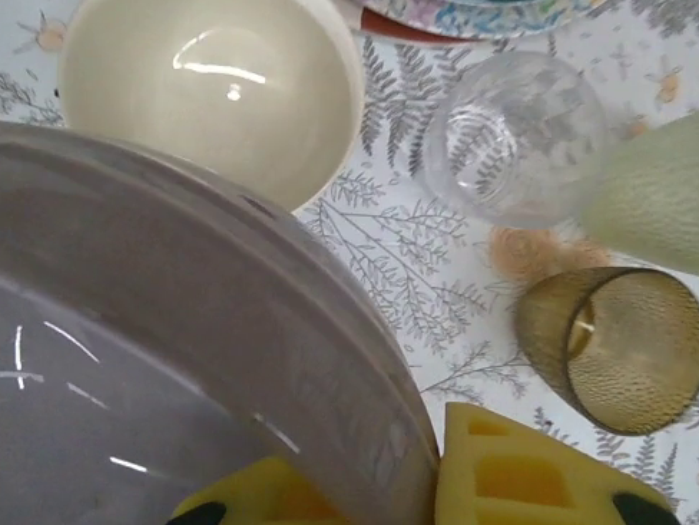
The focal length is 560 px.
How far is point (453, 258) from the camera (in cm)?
30.4
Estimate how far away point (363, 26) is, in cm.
27.5
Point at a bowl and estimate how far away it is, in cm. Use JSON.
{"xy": [209, 56], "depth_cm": 25.4}
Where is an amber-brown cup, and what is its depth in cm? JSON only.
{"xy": [618, 340], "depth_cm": 30.1}
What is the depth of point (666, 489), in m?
0.337
